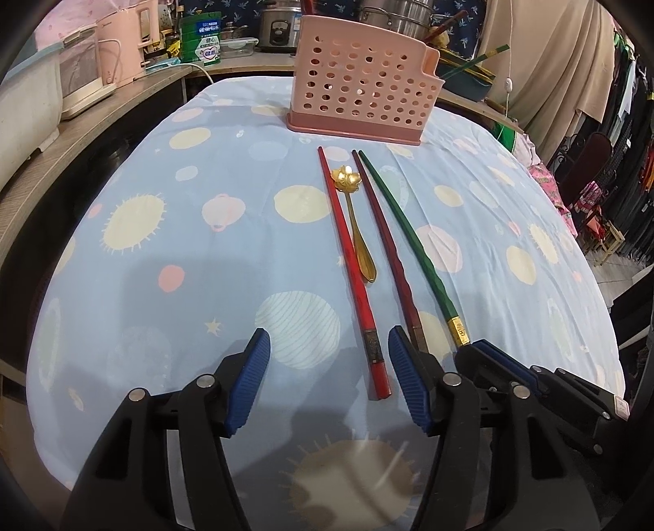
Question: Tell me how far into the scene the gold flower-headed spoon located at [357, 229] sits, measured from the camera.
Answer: 0.188 m or so.

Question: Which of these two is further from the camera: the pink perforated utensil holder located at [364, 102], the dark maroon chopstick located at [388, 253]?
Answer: That would be the pink perforated utensil holder.

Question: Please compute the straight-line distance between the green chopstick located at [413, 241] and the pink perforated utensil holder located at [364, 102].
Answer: It comes to 0.183 m.

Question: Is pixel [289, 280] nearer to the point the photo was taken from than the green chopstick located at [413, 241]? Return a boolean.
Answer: true

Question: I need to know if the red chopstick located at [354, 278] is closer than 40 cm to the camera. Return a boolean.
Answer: true

